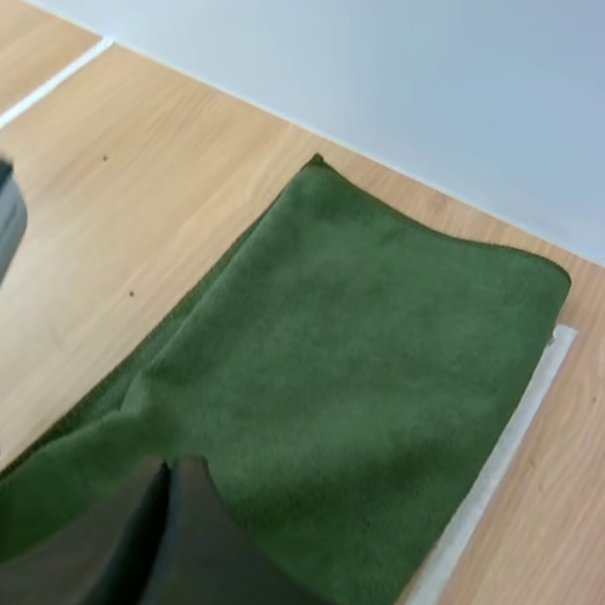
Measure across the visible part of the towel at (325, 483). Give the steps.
Physical size ≈ 19.7 cm
Endpoints: (164, 321), (414, 573)
Size in pixels = √((414 − 164)² + (573 − 321)²) = 355 px
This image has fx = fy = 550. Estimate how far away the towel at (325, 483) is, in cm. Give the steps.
Distance = focal length × physical size ÷ size in pixels = 550 × 19.7 ÷ 355 = 30.5 cm
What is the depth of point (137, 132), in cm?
43.3
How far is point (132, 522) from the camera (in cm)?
8.2
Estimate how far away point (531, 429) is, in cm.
30.2
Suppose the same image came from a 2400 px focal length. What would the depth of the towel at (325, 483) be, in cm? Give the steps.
Distance = focal length × physical size ÷ size in pixels = 2400 × 19.7 ÷ 355 = 133.2 cm
